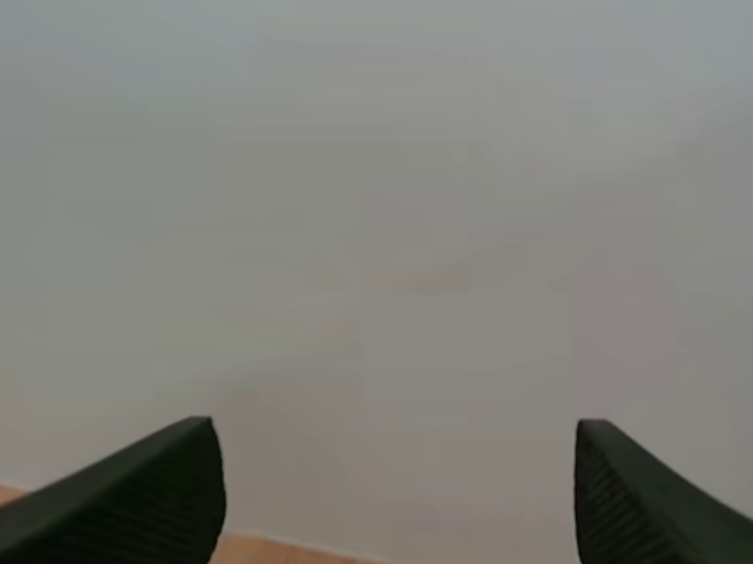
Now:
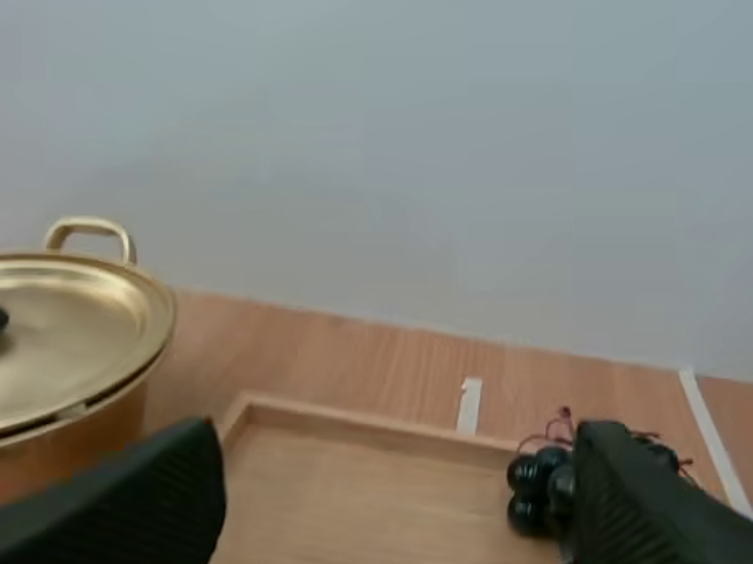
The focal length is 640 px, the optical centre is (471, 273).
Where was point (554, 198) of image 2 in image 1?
[558, 473]
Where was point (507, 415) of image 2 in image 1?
out of view
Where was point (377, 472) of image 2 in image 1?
out of view
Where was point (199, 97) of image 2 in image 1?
[202, 377]
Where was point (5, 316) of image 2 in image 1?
out of view
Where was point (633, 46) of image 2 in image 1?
[633, 351]
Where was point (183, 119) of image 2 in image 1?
[189, 393]
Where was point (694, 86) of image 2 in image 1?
[701, 386]
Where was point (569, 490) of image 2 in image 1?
out of view
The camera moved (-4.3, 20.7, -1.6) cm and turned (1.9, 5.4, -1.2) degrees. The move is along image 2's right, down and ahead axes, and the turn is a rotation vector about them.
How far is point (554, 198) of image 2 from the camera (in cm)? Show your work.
In image 1: (558, 473)
Lens distortion: small
Without the rotation = (558, 473) rotated by (-1.9, -5.4, 1.2) degrees = (493, 496)
Parallax in y = 496 - 198 = 298 px
Pixels from centre = 496 - 273 = 223 px
Depth = (focal length * move down - pixels from centre * move ahead) / parallax = (640 * 20.7 - 223 * (-1.6)) / 298 = (13248 - (-356.8)) / 298 = 13604.8 / 298 = 45.7 cm
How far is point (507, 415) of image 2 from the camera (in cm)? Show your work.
In image 1: out of view, so can't triangulate
Depth by eye ~ 41.7 cm
